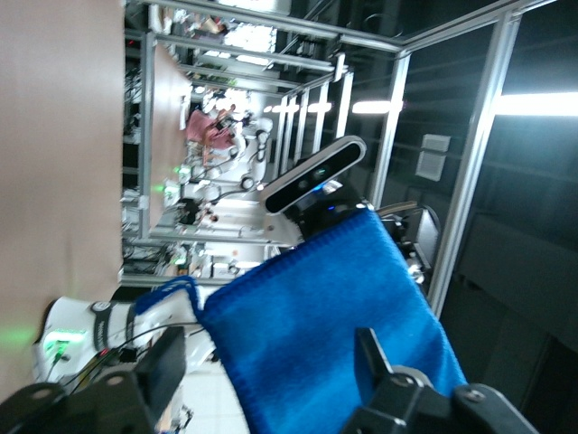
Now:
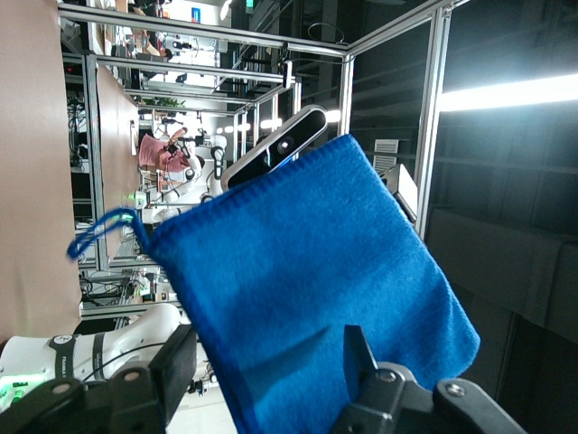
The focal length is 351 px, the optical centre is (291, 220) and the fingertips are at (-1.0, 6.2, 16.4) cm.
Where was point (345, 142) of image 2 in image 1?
[365, 220]
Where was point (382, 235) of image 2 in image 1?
[389, 299]
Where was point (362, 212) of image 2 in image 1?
[373, 279]
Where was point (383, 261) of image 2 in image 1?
[388, 323]
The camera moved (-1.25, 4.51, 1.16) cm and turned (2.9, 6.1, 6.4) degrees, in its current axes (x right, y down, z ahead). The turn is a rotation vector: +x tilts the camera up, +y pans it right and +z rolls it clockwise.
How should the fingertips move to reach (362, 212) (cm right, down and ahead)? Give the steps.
Match in image 1: (373, 279)
Lens distortion: small
Without the rotation = (373, 279) rotated by (-2.9, -6.1, -6.4) degrees = (342, 289)
Shift in y = 289 − 212 = 77 px
Pixels from centre = 289 − 220 = 69 px
Depth = (focal length × move down − pixels from centre × move ahead) ÷ shift = (351 × 4.51 − 69 × 1.16) ÷ 77 = (1583.01 − 80.04) ÷ 77 = 1502.97 ÷ 77 = 19.5 cm
Right of the camera = (x − centre x) × depth ÷ focal length = (362 − 291) × 19.5 ÷ 351 = 3.9 cm
Down from the camera = (y − centre y) × depth ÷ focal length = (212 − 220) × 19.5 ÷ 351 = -0.4 cm
From the fingertips = (right, down, depth) − fingertips = (3.9, -0.4, 19.5) − (-1.0, 6.2, 16.4) = (4.9, -6.6, 3.1) cm
Would closing now pinch that exact spot? no
